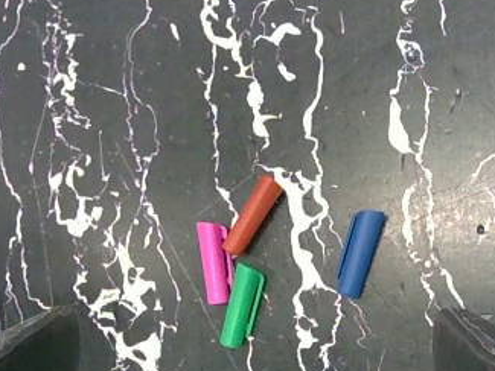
To switch this shot from landscape to portrait, suppose you rotate it a quarter turn to the left, counterclockwise. Would the red-brown cap located at x=267, y=190 then sit below or above the blue cap located at x=366, y=228?
below
Scanning the gripper left-to-right across the camera view, does it line up with the blue cap located at x=366, y=228 after or before crossing where it is now?
after
If the items were listed from top to bottom as they appear in the image, would the red-brown cap located at x=267, y=190 come after the magenta cap located at x=217, y=260?
no
